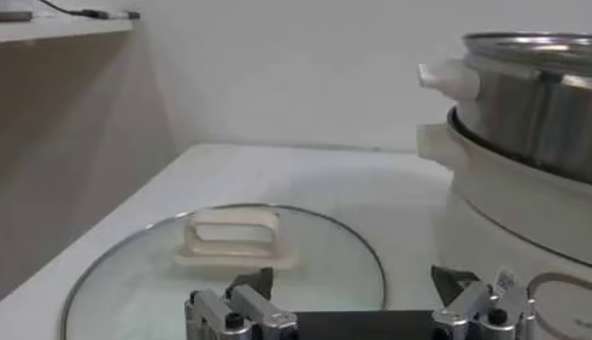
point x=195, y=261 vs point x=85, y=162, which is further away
point x=85, y=162
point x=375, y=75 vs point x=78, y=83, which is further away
point x=78, y=83
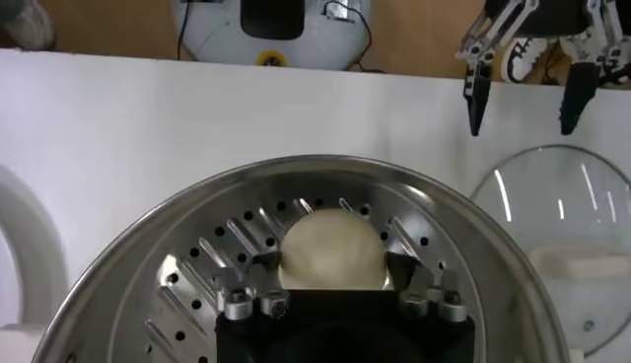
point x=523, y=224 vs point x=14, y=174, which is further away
point x=523, y=224
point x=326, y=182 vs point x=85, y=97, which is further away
point x=85, y=97
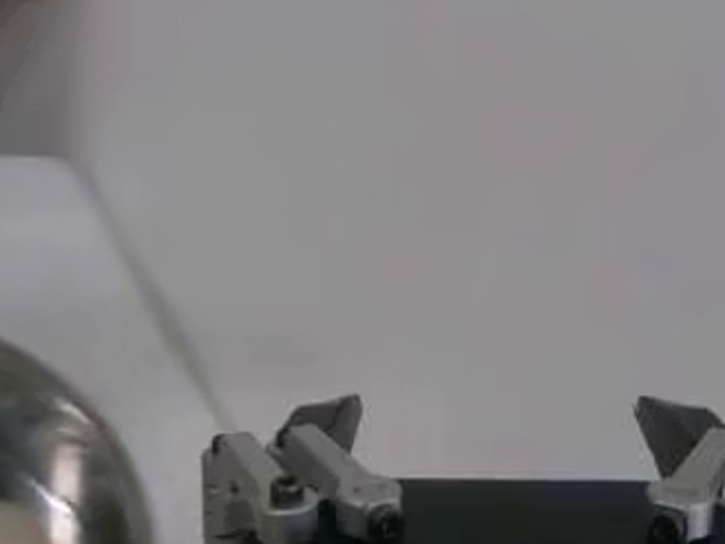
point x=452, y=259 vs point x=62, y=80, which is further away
point x=62, y=80
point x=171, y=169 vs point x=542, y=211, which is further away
point x=171, y=169
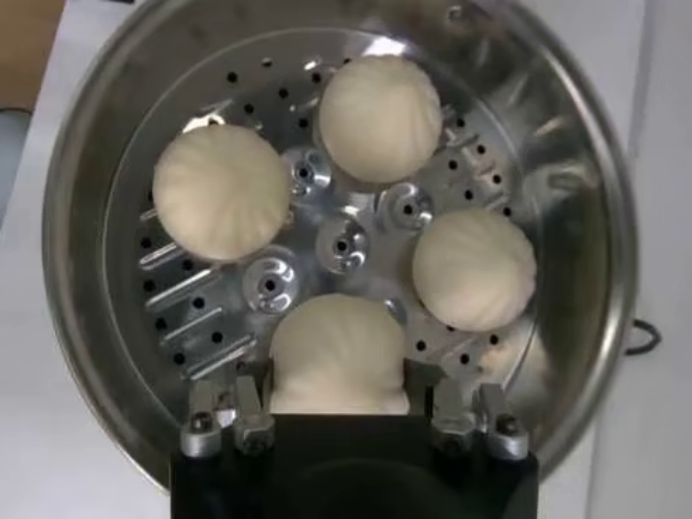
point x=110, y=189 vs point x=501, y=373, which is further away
point x=501, y=373
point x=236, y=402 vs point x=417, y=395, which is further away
point x=417, y=395
